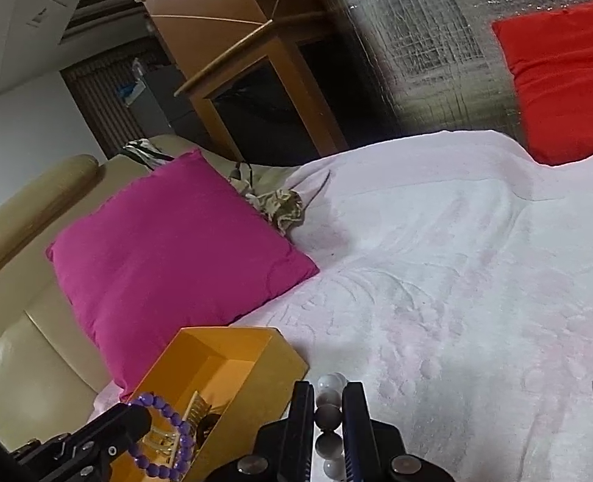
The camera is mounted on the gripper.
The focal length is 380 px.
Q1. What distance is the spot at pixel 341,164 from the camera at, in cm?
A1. 74.8

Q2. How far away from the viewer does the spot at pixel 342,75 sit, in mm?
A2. 1002

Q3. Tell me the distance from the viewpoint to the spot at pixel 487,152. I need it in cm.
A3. 55.0

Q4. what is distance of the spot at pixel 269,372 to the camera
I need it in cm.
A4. 34.7

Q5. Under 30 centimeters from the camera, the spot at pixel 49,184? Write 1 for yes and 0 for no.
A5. 0

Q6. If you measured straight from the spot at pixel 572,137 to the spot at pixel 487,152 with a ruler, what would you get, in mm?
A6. 220

